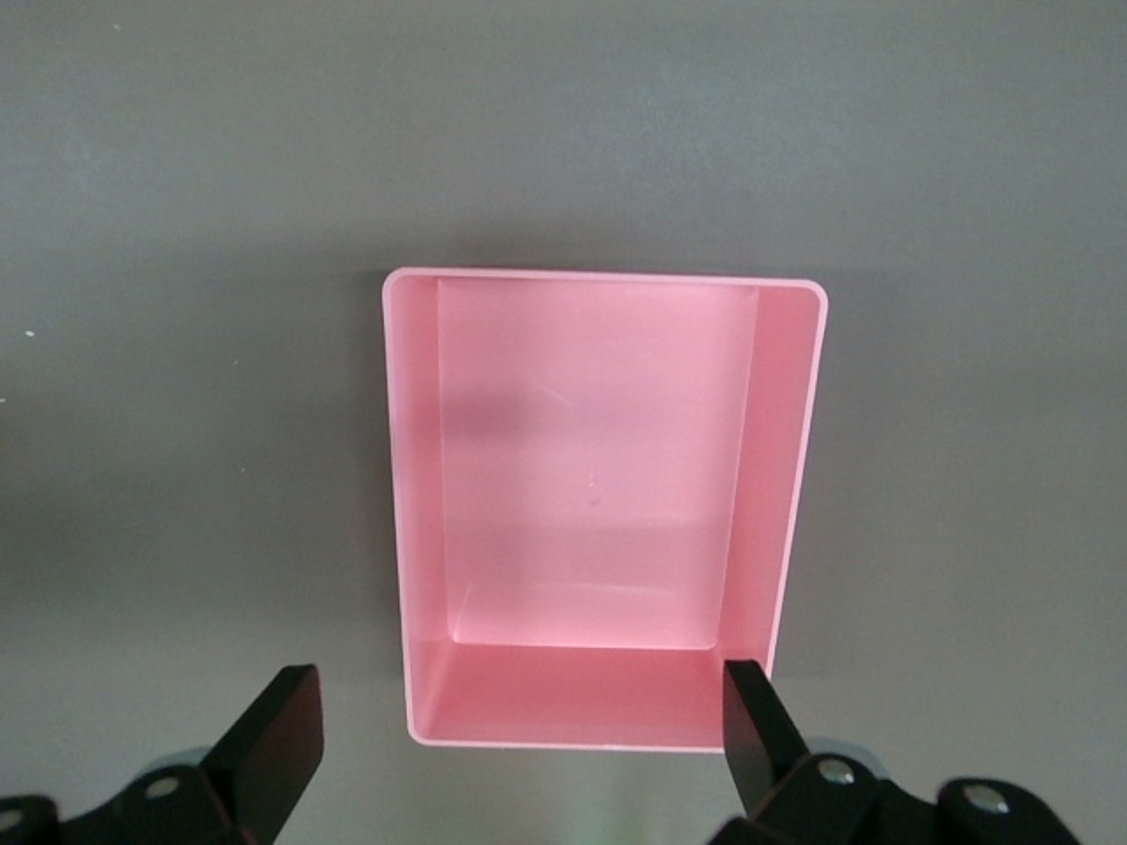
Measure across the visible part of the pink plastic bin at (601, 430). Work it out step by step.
True size ≈ 24.2 cm
Edge pixels: (397, 506), (795, 514)
Size in the image = √((795 - 397)² + (514 - 506)²) = 398 px
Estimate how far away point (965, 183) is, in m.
0.436
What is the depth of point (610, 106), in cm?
42.5
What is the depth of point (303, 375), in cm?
48.4
